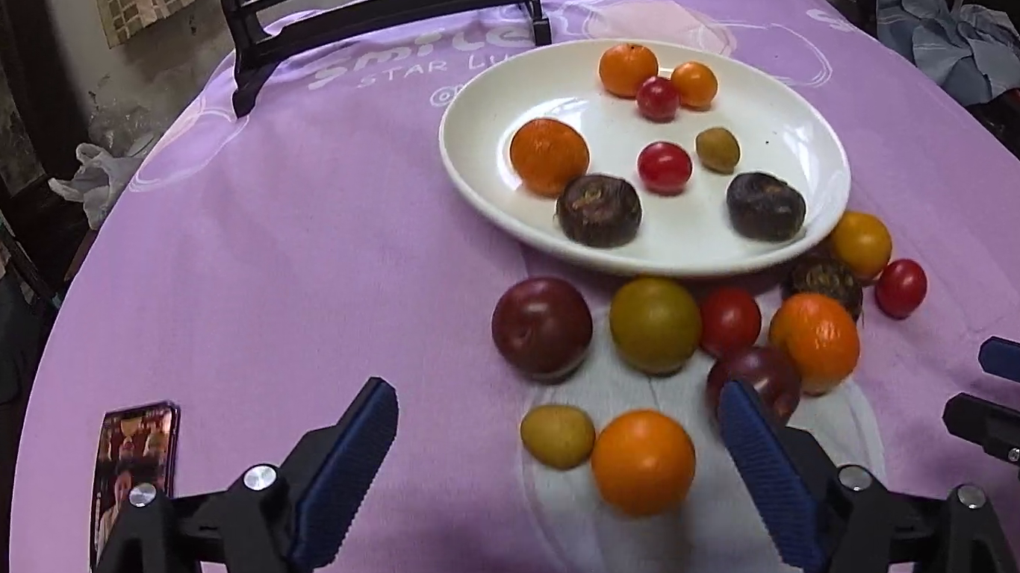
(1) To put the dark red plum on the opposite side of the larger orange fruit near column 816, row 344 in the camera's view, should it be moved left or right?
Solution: Right.
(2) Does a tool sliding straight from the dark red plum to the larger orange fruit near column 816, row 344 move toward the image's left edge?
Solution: No.
